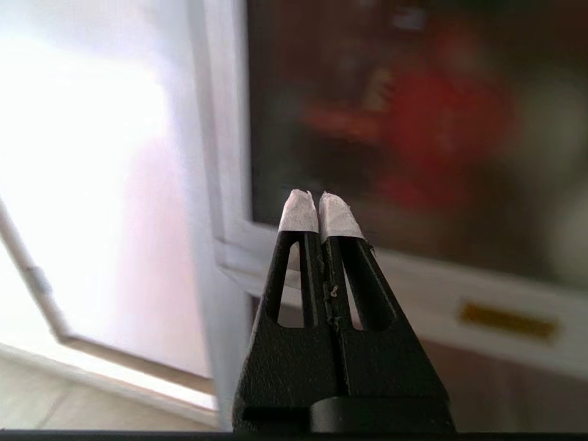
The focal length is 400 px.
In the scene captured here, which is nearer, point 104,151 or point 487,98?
point 487,98

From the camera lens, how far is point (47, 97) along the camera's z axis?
1.953 feet

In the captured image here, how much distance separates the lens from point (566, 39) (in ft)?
0.92

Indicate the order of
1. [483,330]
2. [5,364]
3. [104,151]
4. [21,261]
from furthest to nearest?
[5,364] → [21,261] → [104,151] → [483,330]

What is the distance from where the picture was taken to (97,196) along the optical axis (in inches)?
27.68

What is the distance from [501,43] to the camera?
0.958 feet

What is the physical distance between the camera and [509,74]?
0.990 ft

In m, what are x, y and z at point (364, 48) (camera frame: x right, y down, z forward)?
(0.057, -0.138, 0.318)

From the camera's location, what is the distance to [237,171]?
0.41 meters

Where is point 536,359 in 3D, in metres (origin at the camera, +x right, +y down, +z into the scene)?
(0.282, 0.162, 0.460)

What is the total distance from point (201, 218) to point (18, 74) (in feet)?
1.32

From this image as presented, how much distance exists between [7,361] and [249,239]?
136.1cm

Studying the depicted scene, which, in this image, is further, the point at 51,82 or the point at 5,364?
the point at 5,364

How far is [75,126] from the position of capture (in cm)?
61.4

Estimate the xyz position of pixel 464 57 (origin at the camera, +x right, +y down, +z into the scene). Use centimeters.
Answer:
(13.1, -12.5, 30.4)

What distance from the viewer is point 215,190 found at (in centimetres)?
43.6

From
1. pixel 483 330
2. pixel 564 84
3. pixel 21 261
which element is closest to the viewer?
pixel 564 84

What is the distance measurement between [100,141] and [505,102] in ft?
1.85

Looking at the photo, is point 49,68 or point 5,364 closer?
point 49,68

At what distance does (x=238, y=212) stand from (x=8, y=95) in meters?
0.48

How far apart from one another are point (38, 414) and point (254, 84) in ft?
4.47

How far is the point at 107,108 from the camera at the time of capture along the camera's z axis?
0.57m
